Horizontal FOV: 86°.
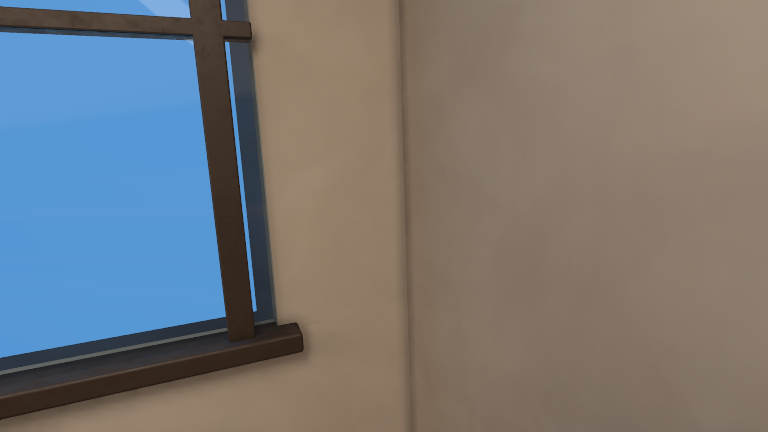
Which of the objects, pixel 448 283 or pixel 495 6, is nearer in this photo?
pixel 495 6

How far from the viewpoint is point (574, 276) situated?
2.256ft

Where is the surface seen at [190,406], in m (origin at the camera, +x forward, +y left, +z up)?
(1.151, 0.540, -0.532)

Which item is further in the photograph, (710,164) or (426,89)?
(426,89)

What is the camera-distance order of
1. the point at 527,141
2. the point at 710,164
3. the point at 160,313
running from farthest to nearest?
1. the point at 160,313
2. the point at 527,141
3. the point at 710,164

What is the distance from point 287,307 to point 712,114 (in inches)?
41.78

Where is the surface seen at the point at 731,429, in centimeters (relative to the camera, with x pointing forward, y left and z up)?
(48.9, -41.3, -25.4)

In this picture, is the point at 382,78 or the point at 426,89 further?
the point at 382,78

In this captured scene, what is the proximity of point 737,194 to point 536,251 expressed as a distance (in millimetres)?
339

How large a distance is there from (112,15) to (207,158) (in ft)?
1.166

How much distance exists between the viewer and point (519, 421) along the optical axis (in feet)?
2.848

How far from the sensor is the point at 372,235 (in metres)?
1.273

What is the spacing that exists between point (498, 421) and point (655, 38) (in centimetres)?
81.5

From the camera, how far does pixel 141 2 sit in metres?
1.011

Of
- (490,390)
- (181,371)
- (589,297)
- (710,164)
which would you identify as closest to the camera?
(710,164)

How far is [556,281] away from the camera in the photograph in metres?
0.727

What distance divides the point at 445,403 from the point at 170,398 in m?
0.763

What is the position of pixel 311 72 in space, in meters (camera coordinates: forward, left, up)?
(1.126, 0.198, 0.392)

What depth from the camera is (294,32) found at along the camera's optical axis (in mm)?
1093

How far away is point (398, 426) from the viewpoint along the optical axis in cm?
142.8

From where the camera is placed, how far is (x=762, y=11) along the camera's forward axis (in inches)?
16.56

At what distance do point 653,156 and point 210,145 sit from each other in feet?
3.018

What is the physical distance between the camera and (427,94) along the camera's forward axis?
3.565 feet
